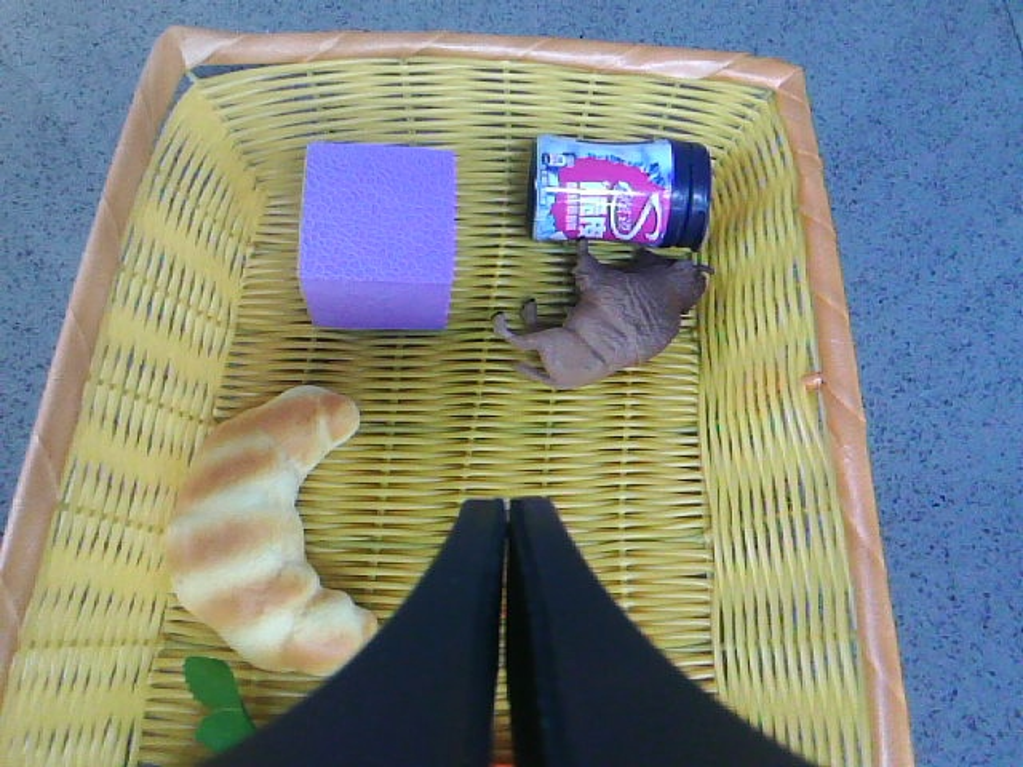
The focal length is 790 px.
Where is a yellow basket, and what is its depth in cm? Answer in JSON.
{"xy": [705, 475], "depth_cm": 34.0}
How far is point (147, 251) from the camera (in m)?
0.32
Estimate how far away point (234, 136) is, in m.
0.36
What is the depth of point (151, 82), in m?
0.33
